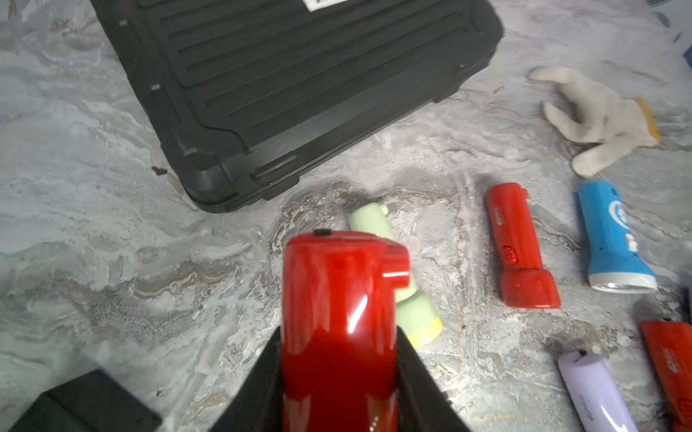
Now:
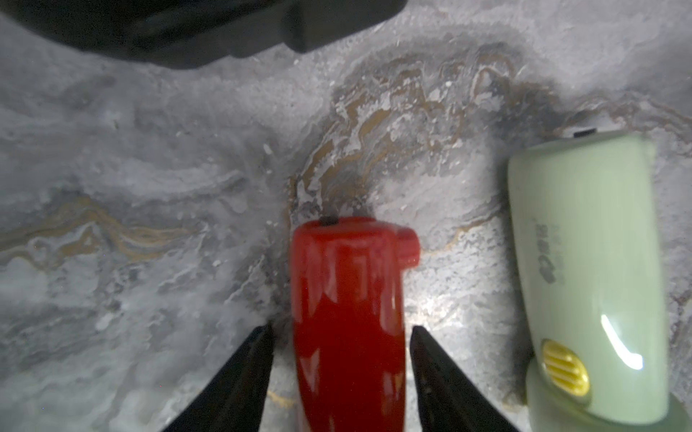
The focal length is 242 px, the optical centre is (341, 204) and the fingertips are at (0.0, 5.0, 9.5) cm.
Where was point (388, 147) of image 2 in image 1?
[305, 224]
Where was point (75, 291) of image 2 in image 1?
[185, 302]
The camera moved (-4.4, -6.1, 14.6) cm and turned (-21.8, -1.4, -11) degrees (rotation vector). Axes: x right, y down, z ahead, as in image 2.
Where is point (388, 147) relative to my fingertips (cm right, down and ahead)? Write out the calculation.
Match in image 1: (305, 224)
Lens distortion: small
Without the rotation = (305, 224) rotated by (21.8, 1.4, 11) degrees = (315, 123)
Shift in x = 315 - 388 = -73 px
Pixels from centre = 315 - 341 = -26 px
Depth = (focal length × move right - pixels from centre × move ahead) / shift = (242 × (-4.4) - (-26) × 14.6) / (-73) = (-1064.8 - (-379.6)) / (-73) = -685.2 / (-73) = 9.4 cm
Right of the camera ≈ 1.8 cm
Down from the camera ≈ -2.0 cm
Offset = (right, down, depth) - fingertips = (1.8, -2.0, 9.4) - (0.0, 5.0, 9.5) = (1.8, -7.0, -0.1) cm
Between the fingers? no
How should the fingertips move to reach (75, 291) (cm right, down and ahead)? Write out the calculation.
Match in image 1: (185, 302)
Lens distortion: small
Without the rotation = (185, 302) rotated by (21.8, 1.4, 11) degrees = (195, 177)
Shift in x = 195 - 75 = 120 px
Pixels from centre = 195 - 341 = -146 px
Depth = (focal length × move right - pixels from centre × move ahead) / shift = (242 × (-4.4) - (-146) × 14.6) / 120 = (-1064.8 - (-2131.6)) / 120 = 1066.8 / 120 = 8.9 cm
Right of the camera ≈ -9.8 cm
Down from the camera ≈ 3.0 cm
Offset = (right, down, depth) - fingertips = (-9.8, 3.0, 8.9) - (0.0, 5.0, 9.5) = (-9.8, -2.0, -0.6) cm
Between the fingers? no
